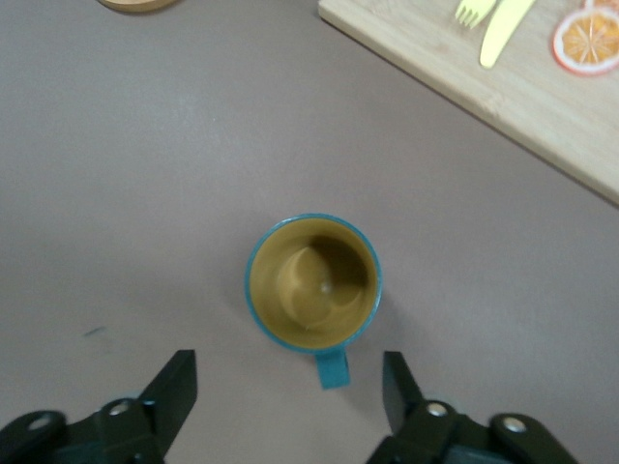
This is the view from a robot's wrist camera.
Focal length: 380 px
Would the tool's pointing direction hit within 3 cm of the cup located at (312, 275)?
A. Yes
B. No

A

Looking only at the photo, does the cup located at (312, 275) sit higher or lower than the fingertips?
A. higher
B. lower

A

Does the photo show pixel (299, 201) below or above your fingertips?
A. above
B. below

A

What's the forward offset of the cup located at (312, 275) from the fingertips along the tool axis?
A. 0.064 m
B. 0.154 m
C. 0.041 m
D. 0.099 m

B

